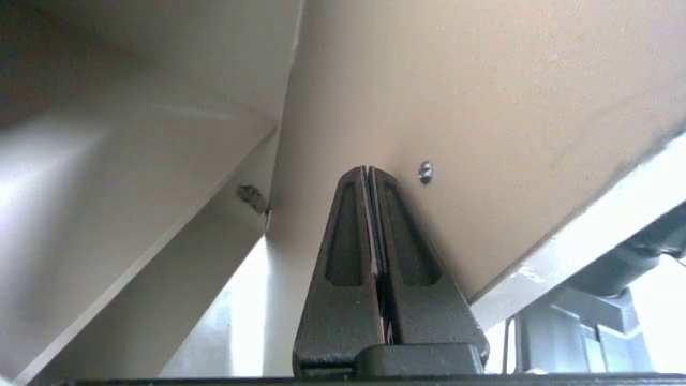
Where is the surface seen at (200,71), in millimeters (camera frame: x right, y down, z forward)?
(-184, -164, 459)

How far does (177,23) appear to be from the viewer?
0.421 meters

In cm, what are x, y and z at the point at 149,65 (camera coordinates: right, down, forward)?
(-25.5, -17.4, 46.5)

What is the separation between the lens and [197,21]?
41.4cm

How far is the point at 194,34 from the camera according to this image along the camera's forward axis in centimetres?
42.7

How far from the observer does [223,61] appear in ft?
1.455

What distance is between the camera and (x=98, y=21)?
0.443 metres

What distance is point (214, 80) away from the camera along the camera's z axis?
0.465 m

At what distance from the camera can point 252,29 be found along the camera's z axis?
0.406 metres

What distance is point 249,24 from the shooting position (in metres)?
0.402

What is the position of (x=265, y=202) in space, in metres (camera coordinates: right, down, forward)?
(-0.133, 0.010, 0.613)

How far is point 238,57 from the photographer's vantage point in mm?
435

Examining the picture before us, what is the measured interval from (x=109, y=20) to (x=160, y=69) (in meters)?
0.076

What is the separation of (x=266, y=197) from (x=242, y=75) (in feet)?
0.719
